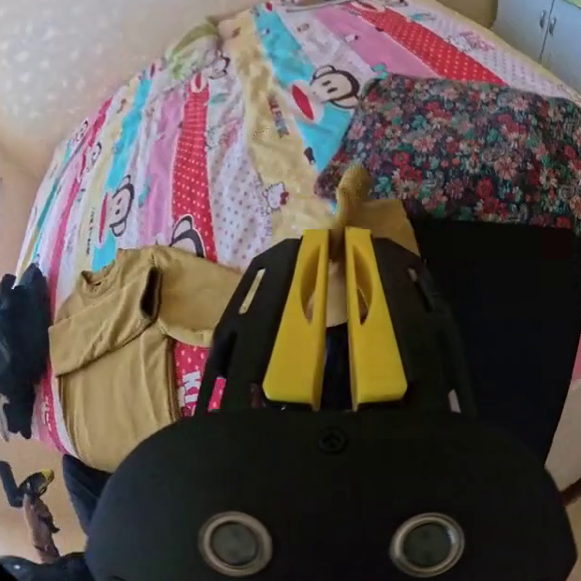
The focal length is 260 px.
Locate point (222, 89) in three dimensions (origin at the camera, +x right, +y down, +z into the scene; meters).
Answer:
(-0.219, -0.551, 0.597)

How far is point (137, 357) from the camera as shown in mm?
455

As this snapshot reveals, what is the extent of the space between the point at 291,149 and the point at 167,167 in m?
0.345

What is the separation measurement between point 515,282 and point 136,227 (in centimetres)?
73.6

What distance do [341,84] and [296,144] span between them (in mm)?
183

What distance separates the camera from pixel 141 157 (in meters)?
0.657

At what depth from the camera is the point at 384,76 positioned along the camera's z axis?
391mm

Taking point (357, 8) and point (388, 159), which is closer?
point (388, 159)

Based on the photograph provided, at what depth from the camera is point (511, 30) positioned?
55.4cm

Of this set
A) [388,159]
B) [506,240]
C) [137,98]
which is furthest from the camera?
[137,98]

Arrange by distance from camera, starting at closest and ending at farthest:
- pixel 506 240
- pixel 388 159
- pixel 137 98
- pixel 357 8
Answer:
pixel 506 240
pixel 388 159
pixel 357 8
pixel 137 98

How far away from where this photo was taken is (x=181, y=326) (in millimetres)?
414

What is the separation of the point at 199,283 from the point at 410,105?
466 mm

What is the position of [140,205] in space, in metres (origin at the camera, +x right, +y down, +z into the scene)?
(-0.383, -0.193, 0.590)

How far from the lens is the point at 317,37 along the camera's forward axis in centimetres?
51.4

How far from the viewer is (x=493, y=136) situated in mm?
255

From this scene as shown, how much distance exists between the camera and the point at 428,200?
1.004 ft

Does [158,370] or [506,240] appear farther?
[158,370]

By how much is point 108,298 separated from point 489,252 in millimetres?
700

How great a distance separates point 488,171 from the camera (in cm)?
26.1

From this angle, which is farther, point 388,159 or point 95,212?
point 95,212

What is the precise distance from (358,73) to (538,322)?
22.34 inches

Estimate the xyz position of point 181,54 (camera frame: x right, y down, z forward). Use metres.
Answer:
(-0.475, -0.863, 0.711)
